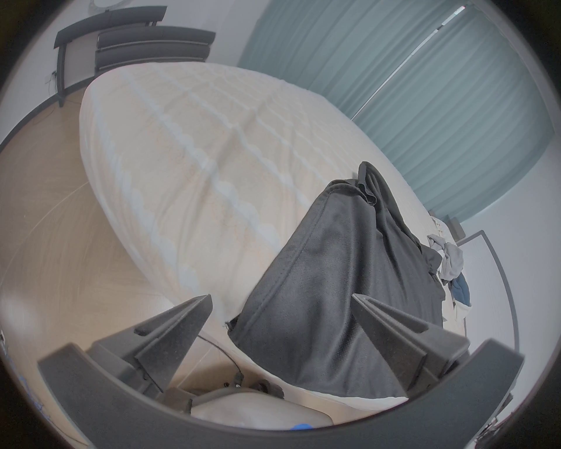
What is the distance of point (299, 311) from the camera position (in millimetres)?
108

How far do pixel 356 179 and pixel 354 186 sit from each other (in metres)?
0.05

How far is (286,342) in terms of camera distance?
95 millimetres

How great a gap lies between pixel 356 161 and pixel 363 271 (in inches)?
13.80

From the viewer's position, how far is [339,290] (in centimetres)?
13.3

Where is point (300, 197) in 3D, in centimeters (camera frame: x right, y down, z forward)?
(2.5, -3.2, 18.1)

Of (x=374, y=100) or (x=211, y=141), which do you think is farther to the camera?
(x=374, y=100)

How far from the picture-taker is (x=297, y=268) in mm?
124

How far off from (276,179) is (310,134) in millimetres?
212

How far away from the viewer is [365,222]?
20.8 centimetres

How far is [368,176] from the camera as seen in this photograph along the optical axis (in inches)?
11.57

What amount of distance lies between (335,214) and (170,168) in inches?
7.40

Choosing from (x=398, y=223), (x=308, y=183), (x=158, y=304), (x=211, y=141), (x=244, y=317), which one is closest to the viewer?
(x=244, y=317)

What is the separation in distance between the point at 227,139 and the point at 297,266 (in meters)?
0.17

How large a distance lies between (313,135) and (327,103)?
0.91 meters

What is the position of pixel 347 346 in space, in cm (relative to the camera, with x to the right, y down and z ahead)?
(6.3, 11.4, 11.0)

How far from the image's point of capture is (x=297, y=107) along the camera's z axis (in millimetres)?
387

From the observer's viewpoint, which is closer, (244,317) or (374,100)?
(244,317)

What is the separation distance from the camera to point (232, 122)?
189mm

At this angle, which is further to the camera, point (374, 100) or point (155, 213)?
point (374, 100)

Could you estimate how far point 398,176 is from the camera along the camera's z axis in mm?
792

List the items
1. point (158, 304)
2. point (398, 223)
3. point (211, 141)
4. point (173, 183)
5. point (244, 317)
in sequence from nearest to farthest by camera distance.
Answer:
point (244, 317)
point (173, 183)
point (211, 141)
point (398, 223)
point (158, 304)

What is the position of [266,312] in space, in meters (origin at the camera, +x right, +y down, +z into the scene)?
(-0.010, 0.063, 0.098)
